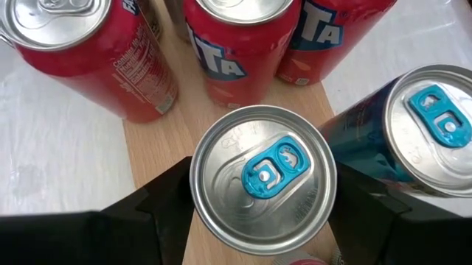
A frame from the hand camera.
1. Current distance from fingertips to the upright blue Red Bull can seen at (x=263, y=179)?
2.6 centimetres
